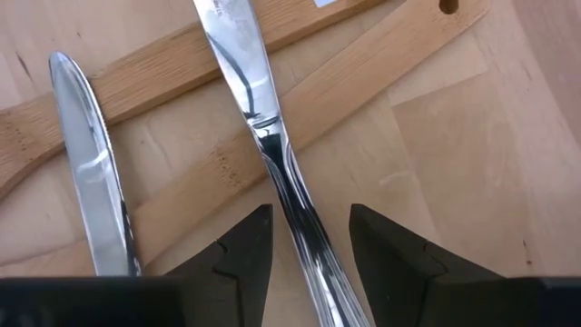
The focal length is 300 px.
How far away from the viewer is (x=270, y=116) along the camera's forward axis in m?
0.106

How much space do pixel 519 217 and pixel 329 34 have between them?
111 mm

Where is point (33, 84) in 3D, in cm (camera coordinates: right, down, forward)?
(-10.0, -3.1, 11.4)

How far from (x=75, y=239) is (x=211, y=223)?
0.053 meters

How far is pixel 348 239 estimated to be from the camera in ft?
0.396

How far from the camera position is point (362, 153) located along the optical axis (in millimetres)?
121

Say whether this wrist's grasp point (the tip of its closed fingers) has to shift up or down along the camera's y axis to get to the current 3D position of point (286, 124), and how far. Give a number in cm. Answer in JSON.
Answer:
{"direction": "up", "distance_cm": 3.4}

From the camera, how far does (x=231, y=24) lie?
0.104 m

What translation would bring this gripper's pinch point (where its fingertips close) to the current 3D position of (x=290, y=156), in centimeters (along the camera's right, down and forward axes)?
(-1.0, -2.1, 0.1)

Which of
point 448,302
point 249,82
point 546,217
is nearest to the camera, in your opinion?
point 448,302

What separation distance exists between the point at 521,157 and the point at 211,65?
135 millimetres

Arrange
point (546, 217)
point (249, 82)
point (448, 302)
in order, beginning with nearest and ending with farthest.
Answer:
point (448, 302), point (249, 82), point (546, 217)

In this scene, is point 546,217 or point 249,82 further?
point 546,217

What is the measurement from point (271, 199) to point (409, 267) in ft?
0.208

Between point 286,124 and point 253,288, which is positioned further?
point 286,124

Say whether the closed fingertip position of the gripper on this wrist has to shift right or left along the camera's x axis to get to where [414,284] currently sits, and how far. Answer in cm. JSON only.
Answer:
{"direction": "right", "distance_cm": 1.7}

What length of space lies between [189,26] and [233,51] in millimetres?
27

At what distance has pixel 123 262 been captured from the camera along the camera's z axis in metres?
0.106

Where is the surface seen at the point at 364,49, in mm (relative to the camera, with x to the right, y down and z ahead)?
(30, -45, 115)

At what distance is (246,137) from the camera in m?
0.115

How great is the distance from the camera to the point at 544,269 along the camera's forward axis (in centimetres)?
12.5

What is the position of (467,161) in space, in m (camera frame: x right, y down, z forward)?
(0.076, -0.001, 0.123)

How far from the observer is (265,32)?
0.115 metres

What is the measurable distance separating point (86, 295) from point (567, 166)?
0.563ft

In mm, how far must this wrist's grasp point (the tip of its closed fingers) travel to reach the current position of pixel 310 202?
7

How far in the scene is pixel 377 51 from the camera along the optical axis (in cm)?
11.5

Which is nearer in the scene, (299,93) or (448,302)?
(448,302)
